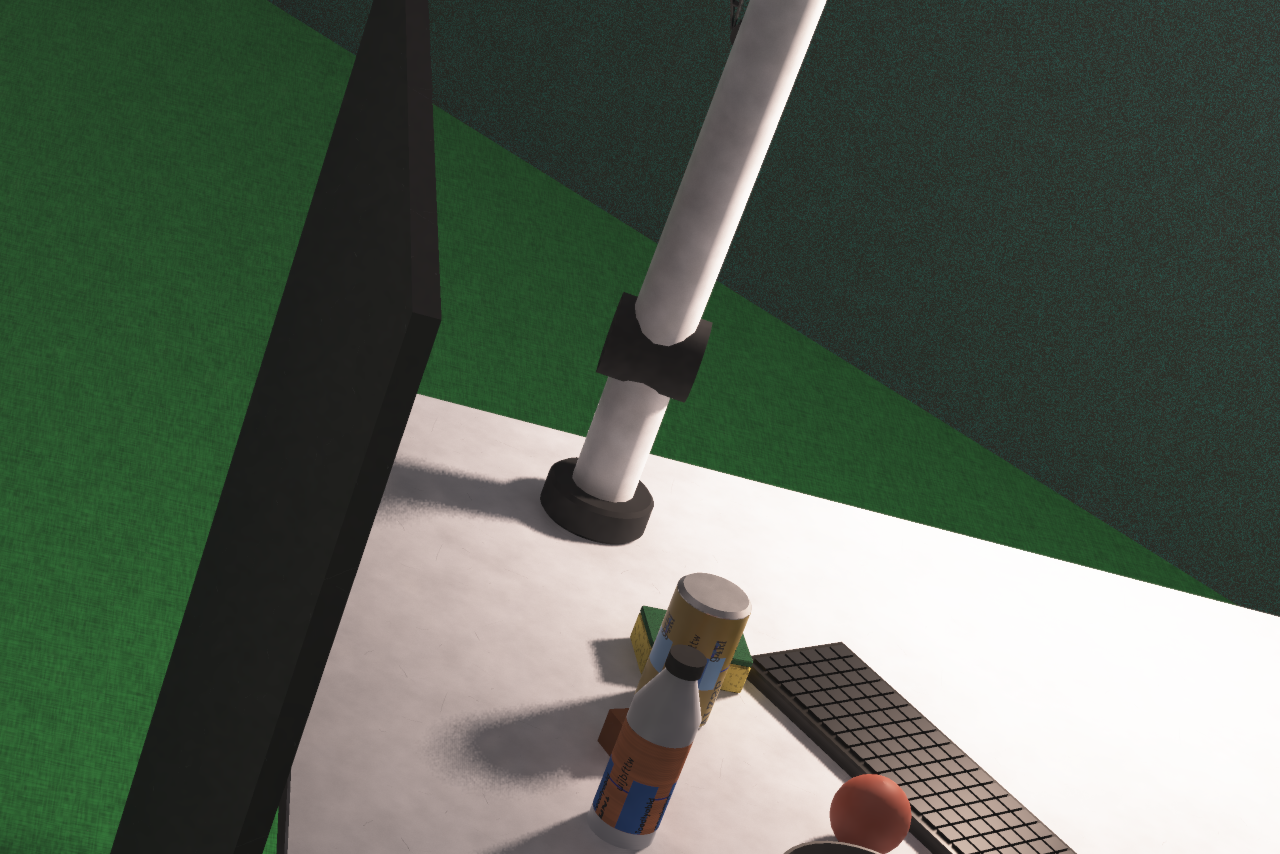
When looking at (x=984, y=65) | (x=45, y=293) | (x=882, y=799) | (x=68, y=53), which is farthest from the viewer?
(x=68, y=53)

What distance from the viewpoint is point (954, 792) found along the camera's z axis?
102.56 inches

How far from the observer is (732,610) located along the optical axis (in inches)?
99.70

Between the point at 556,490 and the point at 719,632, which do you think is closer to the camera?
the point at 719,632

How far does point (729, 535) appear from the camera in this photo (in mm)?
2921

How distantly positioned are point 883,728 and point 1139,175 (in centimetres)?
237.8

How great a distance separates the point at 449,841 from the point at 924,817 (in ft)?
1.458

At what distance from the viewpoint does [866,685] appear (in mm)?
2717

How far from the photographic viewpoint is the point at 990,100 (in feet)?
16.401

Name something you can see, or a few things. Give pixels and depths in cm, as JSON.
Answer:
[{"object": "can", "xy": [704, 627], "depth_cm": 252.8}, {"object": "bottle", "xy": [649, 753], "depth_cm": 235.8}]

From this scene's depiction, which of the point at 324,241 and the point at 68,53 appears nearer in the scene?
the point at 324,241

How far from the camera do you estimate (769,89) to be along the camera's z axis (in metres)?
2.583

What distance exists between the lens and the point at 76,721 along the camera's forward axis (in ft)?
11.779

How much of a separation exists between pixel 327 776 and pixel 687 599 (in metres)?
0.355

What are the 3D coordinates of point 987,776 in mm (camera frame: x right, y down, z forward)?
(301, 302, 2646)

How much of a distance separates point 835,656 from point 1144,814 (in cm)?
30.7

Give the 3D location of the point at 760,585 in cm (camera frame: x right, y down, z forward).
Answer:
(11.2, 14.8, 285.3)

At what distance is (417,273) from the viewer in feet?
6.777
